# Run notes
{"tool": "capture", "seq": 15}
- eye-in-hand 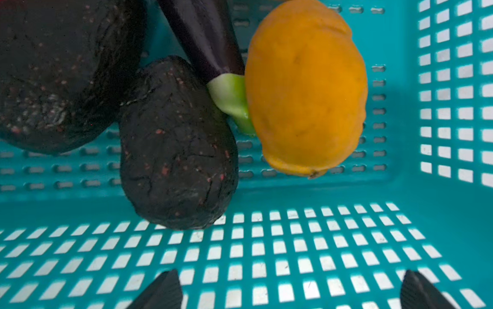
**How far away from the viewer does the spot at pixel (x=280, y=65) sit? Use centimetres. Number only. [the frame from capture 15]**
12.2

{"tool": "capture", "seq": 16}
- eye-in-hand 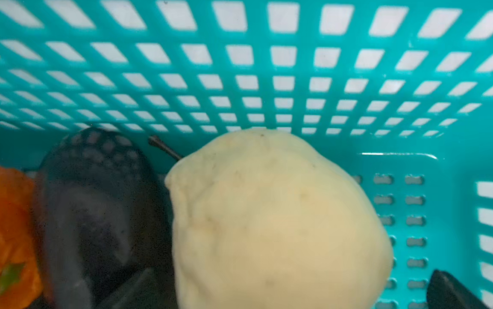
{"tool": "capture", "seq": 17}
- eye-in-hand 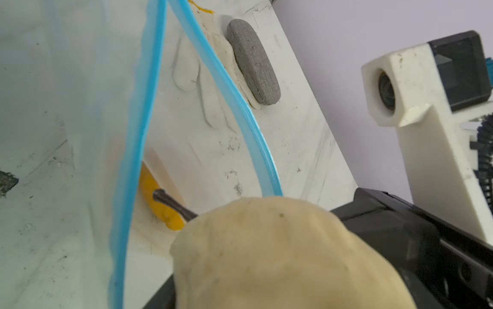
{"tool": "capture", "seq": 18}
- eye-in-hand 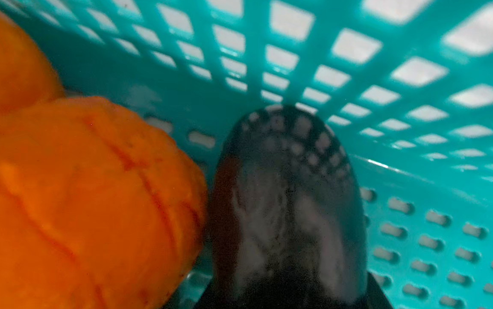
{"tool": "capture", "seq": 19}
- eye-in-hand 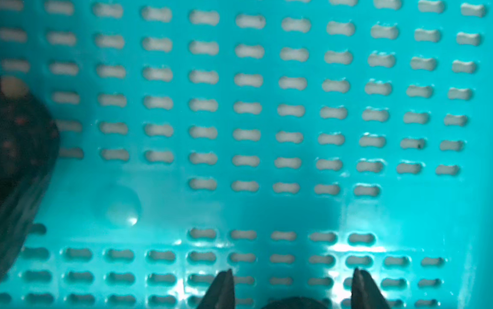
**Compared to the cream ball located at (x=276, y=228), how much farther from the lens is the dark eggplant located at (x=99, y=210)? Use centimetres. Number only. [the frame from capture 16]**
2.8

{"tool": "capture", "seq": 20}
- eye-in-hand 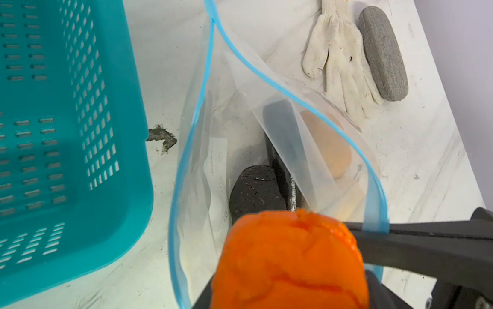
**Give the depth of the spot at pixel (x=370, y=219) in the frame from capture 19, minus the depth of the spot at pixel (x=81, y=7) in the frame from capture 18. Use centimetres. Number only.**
3.8

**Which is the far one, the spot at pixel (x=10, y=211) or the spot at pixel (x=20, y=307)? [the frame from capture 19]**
spot at pixel (x=20, y=307)

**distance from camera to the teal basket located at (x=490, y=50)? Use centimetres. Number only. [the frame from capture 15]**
12.2

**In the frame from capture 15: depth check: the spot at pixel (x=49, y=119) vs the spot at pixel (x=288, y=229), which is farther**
spot at pixel (x=288, y=229)

